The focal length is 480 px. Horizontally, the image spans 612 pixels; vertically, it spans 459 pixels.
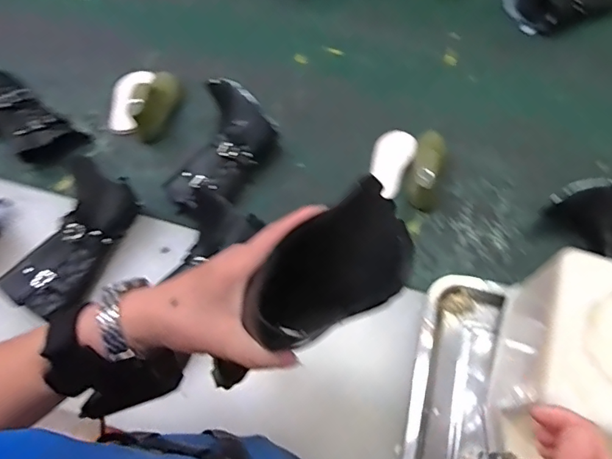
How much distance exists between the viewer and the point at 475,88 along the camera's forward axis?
860 mm

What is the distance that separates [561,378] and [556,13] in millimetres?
721

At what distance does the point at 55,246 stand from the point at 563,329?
582mm

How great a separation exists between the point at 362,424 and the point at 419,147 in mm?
404

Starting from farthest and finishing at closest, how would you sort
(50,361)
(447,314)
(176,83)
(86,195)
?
1. (176,83)
2. (86,195)
3. (447,314)
4. (50,361)

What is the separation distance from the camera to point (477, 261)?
2.165ft

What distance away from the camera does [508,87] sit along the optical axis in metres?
0.85

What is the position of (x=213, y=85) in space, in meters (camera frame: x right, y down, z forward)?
(-0.141, -0.226, 0.755)

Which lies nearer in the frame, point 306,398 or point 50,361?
point 50,361

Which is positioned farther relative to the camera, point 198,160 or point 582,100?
point 582,100

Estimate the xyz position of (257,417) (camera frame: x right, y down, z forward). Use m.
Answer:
(-0.050, 0.204, 0.544)

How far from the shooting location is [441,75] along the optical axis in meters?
0.87

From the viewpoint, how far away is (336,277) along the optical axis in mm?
303

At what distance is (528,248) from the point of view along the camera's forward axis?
0.65 metres

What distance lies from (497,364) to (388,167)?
1.074 feet

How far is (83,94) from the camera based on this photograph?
41.48 inches

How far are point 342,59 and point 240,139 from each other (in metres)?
0.30

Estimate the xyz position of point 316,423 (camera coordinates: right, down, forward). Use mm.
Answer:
(14, 213, 546)

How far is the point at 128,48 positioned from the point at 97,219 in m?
0.56

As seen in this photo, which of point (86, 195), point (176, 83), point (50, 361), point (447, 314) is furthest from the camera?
point (176, 83)

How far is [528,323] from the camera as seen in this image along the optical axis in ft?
1.76

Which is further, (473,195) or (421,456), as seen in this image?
(473,195)

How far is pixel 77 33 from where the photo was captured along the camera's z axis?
1035 mm
